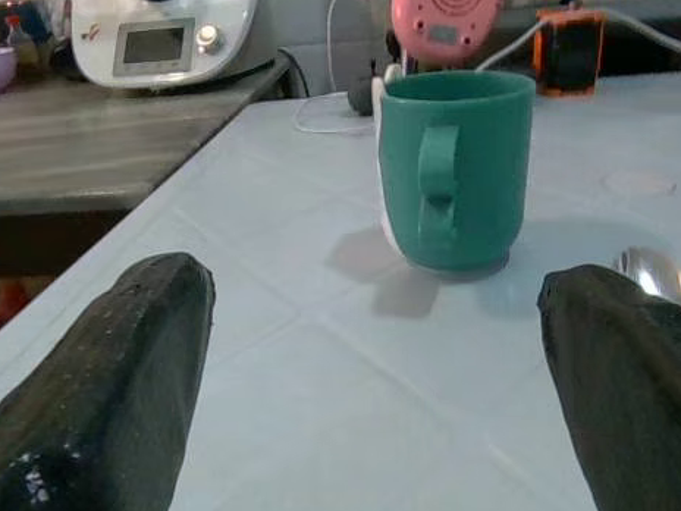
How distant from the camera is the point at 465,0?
0.662m

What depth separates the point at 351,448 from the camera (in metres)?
0.213

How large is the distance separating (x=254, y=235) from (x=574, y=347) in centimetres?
31.3

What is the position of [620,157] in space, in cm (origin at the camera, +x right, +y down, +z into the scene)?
(21.5, -7.5, 45.8)

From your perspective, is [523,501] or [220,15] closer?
[523,501]

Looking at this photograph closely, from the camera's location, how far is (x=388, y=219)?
29.6cm

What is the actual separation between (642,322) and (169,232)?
0.371 m

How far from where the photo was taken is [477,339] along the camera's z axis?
0.866 feet

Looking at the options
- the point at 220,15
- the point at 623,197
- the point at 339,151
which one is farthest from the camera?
the point at 220,15

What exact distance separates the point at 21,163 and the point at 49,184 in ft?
0.340

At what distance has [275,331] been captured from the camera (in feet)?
0.937

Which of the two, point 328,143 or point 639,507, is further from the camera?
point 328,143

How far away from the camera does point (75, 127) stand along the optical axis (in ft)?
2.476

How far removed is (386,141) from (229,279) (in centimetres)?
12.3

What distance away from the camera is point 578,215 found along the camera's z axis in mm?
371

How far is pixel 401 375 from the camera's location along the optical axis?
0.247 meters

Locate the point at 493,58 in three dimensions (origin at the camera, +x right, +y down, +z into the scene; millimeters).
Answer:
(165, -212, 645)
